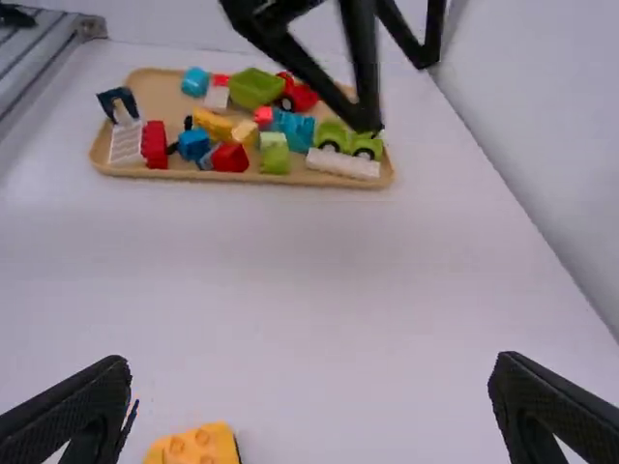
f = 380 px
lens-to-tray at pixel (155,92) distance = 0.575 m
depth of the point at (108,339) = 0.306 m
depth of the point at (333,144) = 0.503 m
